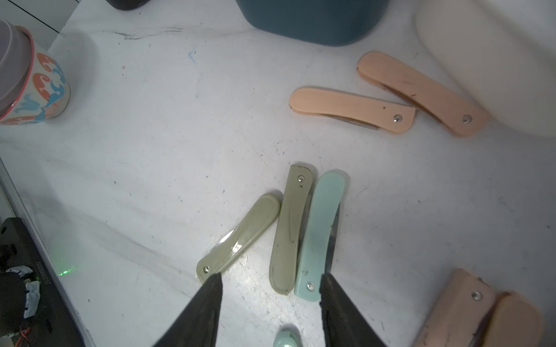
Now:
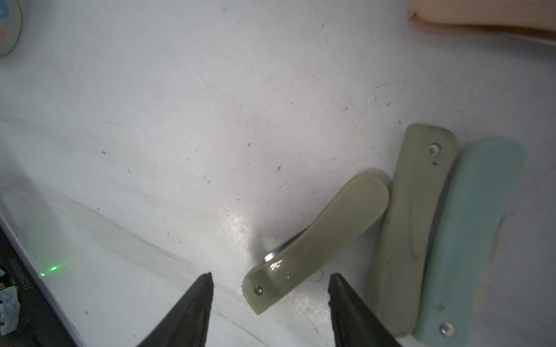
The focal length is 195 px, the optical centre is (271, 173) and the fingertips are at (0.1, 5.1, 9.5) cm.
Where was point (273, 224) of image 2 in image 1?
[219, 227]
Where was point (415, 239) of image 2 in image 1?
[291, 231]
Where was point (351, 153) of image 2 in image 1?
[264, 181]
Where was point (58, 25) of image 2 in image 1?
[94, 99]
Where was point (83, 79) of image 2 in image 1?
[106, 134]
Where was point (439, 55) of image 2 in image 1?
[307, 127]
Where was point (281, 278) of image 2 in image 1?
[221, 262]
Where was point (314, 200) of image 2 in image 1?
[243, 210]
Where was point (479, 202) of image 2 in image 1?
[323, 207]
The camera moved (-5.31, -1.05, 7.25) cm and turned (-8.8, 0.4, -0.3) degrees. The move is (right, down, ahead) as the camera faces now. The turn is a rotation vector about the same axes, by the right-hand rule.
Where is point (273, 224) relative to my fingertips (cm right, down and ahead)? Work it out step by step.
Match in image 1: (219, 227)
Lens distortion: small
Corrected for the turn = (219, 227) rotated by (8.8, -0.4, 0.3) degrees = (219, 196)
Disparity in x = 219 - 273 = -54 px
Pixels from centre = 219 - 271 = -52 px
Depth = (focal length * move right - pixels from centre * move ahead) / disparity = (195 * (-5.31) - (-52) * 7.25) / (-54) = (-1035.45 - (-377)) / (-54) = -658.45 / (-54) = 12.2 cm
Right of the camera: about 0.1 cm
Down from the camera: about 3.0 cm
Offset = (right, down, depth) - fingertips = (0.1, 3.0, 12.2) - (0.1, 5.1, 9.5) = (0.0, -2.1, 2.7) cm
Between the fingers? no
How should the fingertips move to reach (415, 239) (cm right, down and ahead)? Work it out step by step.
Match in image 1: (291, 231)
Lens distortion: small
Corrected for the turn = (291, 231) rotated by (8.8, -0.4, 0.3) degrees = (289, 200)
Disparity in x = 289 - 415 = -126 px
Pixels from centre = 289 - 271 = 18 px
Depth = (focal length * move right - pixels from centre * move ahead) / disparity = (195 * (-5.31) - 18 * 7.25) / (-126) = (-1035.45 - 130.5) / (-126) = -1165.95 / (-126) = 9.3 cm
Right of the camera = (x - centre x) * depth / focal length = (415 - 271) * 9.3 / 195 = 6.9 cm
Down from the camera = (y - centre y) * depth / focal length = (239 - 173) * 9.3 / 195 = 3.1 cm
Offset = (right, down, depth) - fingertips = (6.9, 3.1, 9.3) - (0.1, 5.1, 9.5) = (6.8, -2.0, -0.2) cm
Between the fingers? no
